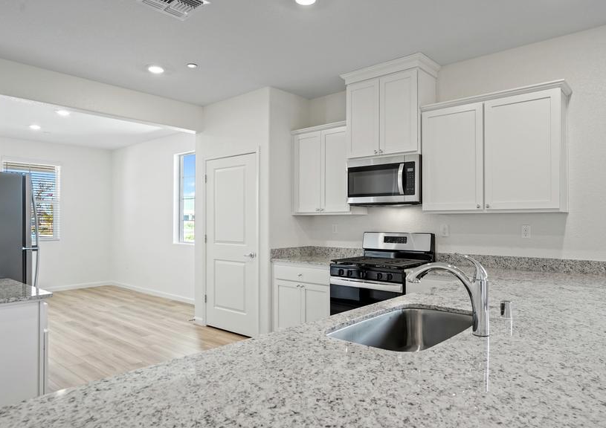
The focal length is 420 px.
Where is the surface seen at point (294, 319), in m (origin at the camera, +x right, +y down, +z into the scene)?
(-0.08, 1.02, 3.99)

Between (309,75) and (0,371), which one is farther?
(309,75)

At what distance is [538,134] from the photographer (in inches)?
113

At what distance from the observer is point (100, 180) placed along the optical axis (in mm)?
7853

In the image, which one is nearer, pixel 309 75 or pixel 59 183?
pixel 309 75

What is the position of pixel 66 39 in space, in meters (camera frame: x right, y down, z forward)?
(-1.74, -1.29, 3.10)

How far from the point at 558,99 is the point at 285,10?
6.31 feet

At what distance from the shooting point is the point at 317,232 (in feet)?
15.1

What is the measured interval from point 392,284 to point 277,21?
2070mm

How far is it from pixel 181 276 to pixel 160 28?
4.17m

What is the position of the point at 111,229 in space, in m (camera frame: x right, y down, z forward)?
(-3.64, 0.29, 7.97)

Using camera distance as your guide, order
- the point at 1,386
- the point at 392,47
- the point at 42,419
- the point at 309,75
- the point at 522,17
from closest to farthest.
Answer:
the point at 42,419 < the point at 1,386 < the point at 522,17 < the point at 392,47 < the point at 309,75

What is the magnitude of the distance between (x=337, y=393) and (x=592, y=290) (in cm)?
188

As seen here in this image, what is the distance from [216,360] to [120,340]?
384 cm

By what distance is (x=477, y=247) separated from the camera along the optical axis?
11.1 ft

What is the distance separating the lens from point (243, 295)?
14.6 feet

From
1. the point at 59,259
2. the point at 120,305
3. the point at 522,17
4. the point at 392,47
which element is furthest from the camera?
the point at 59,259

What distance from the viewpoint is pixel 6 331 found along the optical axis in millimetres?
2136

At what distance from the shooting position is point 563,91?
114 inches

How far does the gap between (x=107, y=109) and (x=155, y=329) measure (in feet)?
8.10

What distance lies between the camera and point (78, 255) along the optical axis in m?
7.51

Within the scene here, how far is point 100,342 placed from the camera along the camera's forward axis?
4338mm

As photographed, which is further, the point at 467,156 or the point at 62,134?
the point at 62,134
